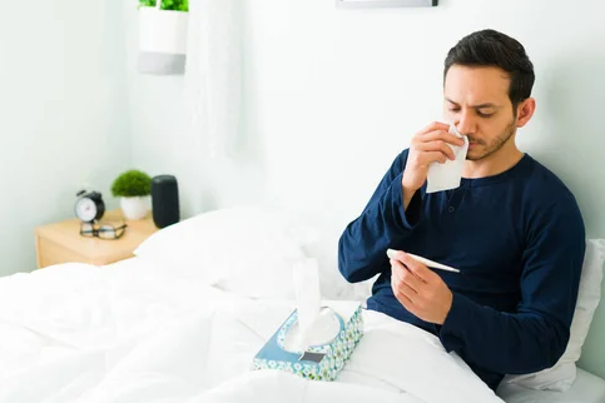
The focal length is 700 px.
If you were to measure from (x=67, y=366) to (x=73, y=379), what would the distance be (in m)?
0.03

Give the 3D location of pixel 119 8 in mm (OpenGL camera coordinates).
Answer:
(-734, 778, -2805)

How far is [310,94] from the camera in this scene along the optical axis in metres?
2.08

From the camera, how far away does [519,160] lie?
148 cm

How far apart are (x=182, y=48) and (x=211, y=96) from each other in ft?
0.78

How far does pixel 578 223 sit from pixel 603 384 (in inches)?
15.5

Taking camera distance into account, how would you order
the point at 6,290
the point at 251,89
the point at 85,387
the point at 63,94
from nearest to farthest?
the point at 85,387, the point at 6,290, the point at 251,89, the point at 63,94

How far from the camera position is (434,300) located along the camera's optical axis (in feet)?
4.25

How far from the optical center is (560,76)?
1.48 metres

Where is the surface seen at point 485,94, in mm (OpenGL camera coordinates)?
(366, 214, -1383)

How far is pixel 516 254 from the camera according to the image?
1.43m

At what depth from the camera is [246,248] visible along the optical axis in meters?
1.96

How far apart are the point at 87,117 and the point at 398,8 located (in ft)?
5.00

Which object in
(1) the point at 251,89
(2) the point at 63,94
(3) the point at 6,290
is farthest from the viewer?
(2) the point at 63,94

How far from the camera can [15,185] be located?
8.70 ft

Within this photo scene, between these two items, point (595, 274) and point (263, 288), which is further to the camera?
point (263, 288)

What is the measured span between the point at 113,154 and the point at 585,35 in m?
2.02

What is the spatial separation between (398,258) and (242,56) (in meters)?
1.18

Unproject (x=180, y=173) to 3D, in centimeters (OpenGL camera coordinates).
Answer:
(-47, 11, -270)

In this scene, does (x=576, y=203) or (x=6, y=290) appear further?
(x=6, y=290)

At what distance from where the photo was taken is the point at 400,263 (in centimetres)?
132

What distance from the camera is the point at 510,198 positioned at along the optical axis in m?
1.43

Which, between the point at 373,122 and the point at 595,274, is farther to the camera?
the point at 373,122
